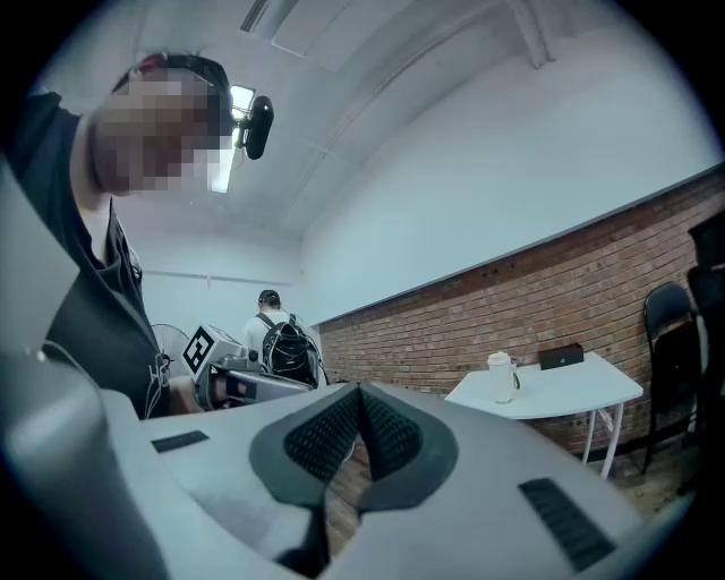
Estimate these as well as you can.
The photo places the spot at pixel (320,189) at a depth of two hundred six centimetres.
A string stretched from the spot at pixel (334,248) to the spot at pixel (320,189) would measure eighty-seven centimetres.
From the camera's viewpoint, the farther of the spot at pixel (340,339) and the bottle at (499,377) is the spot at pixel (340,339).
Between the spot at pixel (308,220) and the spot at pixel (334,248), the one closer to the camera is the spot at pixel (334,248).
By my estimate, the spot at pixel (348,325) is one hundred ninety-nine centimetres from the camera.
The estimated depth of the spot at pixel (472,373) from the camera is ninety-five centimetres.
